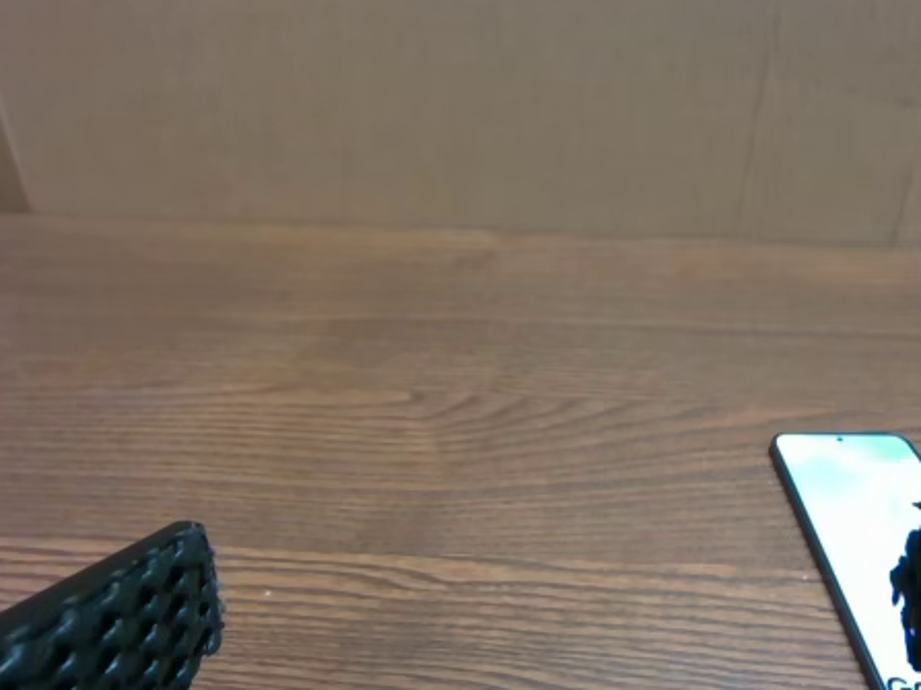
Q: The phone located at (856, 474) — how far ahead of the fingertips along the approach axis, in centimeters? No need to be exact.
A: Approximately 20 centimeters.
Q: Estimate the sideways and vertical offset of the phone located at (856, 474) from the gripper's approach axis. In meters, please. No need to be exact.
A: 0.16 meters to the right / 0.15 meters down.
